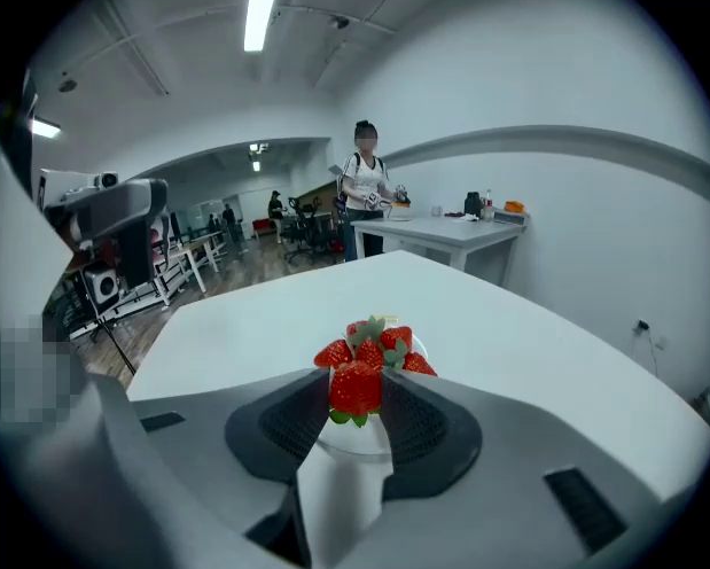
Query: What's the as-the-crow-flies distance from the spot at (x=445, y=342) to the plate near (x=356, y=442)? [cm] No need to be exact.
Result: I'd say 14 cm.
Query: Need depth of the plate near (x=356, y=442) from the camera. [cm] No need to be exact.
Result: I'd say 10 cm.
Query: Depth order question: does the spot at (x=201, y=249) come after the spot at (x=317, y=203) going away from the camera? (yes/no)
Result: yes
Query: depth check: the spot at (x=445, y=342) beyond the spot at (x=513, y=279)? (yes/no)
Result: no
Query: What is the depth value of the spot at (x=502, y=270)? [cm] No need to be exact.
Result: Roughly 120 cm from the viewpoint.
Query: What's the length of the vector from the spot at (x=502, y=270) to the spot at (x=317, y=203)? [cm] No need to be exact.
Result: approx 288 cm
